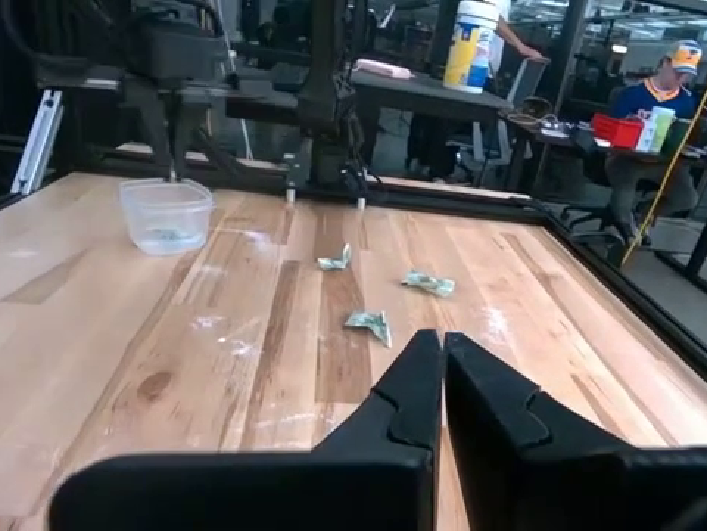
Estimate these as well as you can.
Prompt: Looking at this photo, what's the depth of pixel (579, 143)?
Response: 86.7 inches.

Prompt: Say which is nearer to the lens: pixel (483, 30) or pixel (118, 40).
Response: Pixel (118, 40).

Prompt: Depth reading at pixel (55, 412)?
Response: 12.4 inches.

